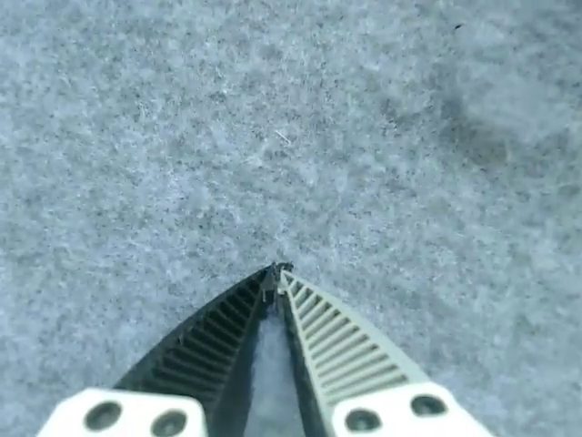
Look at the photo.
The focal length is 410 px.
Give the depth of pixel (x=387, y=65) relative to the camera.
A: 5 inches
B: 16 inches
C: 9 inches
D: 3 inches

A

What's the distance from my viewpoint to pixel (x=66, y=354)?
A: 6 inches
B: 9 inches
C: 3 inches

A

Estimate the camera's range to pixel (x=485, y=66).
A: 5 inches
B: 3 inches
C: 1 inch
D: 2 inches

A

What's the depth to pixel (x=292, y=419)?
A: 2 inches
B: 11 inches
C: 5 inches
D: 1 inch

C

